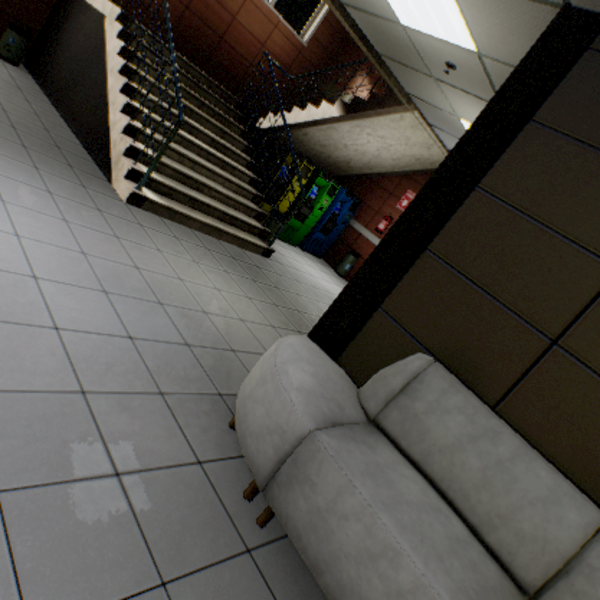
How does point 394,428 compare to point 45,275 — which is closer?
point 394,428

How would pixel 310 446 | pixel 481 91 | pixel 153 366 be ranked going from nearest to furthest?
pixel 310 446 → pixel 153 366 → pixel 481 91

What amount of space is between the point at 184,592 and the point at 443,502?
1.31 m

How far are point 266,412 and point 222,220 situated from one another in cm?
460

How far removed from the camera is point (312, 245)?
33.0 feet

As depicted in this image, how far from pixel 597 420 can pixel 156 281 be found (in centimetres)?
328

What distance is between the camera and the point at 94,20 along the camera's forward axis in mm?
6768

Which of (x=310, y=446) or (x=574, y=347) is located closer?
(x=310, y=446)

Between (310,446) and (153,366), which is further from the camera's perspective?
(153,366)

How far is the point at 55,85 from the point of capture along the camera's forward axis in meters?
7.12

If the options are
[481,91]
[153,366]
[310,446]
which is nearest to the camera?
[310,446]

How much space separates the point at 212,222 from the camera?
245 inches

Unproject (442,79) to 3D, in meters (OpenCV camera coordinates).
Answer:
(1.69, -2.62, 5.31)

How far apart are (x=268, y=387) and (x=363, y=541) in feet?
2.88

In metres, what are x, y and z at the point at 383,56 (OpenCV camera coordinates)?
(1.11, -3.27, 5.95)

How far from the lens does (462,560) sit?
209cm

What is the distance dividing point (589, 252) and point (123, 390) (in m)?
2.66

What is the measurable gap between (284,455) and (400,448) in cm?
70

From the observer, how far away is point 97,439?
2.19 metres

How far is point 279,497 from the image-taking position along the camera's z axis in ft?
7.62

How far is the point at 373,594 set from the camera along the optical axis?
199cm

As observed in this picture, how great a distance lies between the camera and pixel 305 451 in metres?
2.28

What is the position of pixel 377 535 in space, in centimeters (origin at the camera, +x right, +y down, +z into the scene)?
(32, 98, 203)
